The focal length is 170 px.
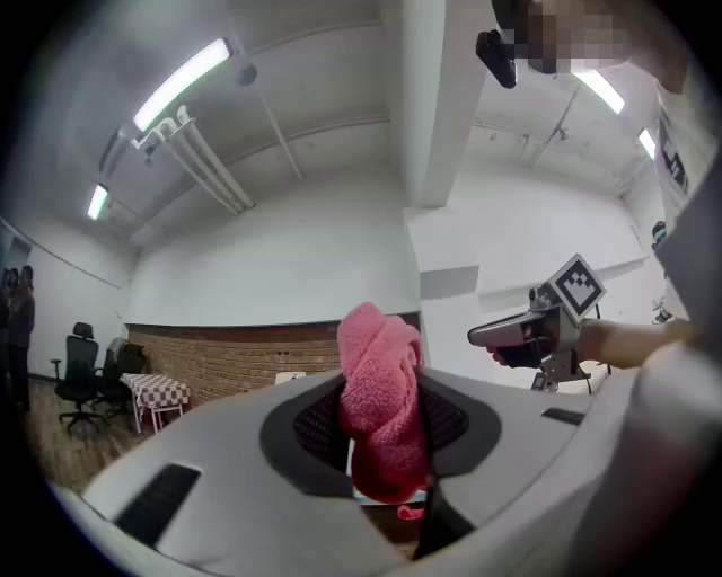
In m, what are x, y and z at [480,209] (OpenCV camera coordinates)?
(1.053, -0.722, 1.394)

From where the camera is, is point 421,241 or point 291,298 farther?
point 291,298

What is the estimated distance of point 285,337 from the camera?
1279mm

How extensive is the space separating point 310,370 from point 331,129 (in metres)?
2.13

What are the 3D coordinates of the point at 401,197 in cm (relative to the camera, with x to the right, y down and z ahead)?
(28.6, -80.9, 148.3)

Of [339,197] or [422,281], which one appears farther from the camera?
[339,197]

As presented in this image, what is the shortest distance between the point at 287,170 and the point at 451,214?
5.785 feet

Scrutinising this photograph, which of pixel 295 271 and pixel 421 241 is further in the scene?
pixel 295 271

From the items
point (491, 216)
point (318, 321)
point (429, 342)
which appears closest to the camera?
point (429, 342)

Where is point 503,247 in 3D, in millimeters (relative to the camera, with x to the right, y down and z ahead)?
(1171, -321, 1256)

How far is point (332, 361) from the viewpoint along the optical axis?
119.8 cm

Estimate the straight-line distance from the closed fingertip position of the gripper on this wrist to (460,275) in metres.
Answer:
1.07

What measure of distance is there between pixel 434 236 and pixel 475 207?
78.1cm

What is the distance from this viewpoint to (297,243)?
139.7cm

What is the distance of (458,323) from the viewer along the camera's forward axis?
1.02 meters

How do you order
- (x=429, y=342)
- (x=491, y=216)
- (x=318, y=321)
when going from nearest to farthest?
(x=429, y=342), (x=318, y=321), (x=491, y=216)

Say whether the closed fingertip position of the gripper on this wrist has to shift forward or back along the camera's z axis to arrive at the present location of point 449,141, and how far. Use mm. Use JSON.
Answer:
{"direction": "forward", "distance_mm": 585}

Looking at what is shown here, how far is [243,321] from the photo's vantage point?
3.966 ft

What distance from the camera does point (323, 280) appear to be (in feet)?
4.17

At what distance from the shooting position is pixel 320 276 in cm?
128.1

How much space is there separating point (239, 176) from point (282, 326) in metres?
1.78

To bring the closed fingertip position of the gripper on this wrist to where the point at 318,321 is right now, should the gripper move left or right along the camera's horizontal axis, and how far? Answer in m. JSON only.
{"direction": "left", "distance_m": 0.384}

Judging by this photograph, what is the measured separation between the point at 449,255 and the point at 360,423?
3.632ft

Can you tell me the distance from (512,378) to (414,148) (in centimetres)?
173.6

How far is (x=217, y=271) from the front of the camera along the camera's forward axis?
1.40 metres

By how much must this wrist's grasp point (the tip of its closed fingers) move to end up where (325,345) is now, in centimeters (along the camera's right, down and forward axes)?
(-35.4, 42.2, 113.0)

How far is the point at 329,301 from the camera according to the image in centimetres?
121.3
